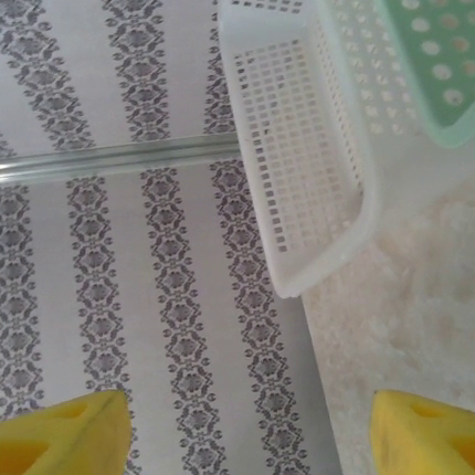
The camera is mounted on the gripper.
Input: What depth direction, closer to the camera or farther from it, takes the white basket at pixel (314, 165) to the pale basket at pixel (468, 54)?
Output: Closer.
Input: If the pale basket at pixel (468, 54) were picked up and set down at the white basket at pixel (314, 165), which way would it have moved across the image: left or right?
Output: Left.
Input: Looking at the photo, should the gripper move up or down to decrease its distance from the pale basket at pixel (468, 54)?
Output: Up.
